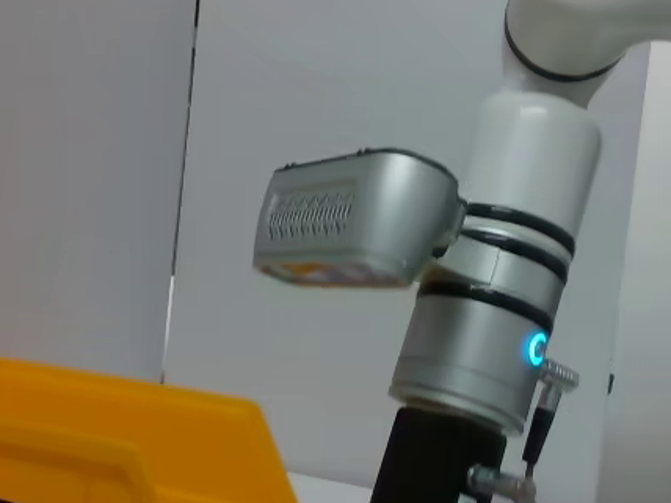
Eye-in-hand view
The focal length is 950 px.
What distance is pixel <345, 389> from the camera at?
86.8 cm.
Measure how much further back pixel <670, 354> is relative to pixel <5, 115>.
194.5 cm.
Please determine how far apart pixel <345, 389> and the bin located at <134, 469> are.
45.9 cm.
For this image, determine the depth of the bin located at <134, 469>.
42.0 cm.
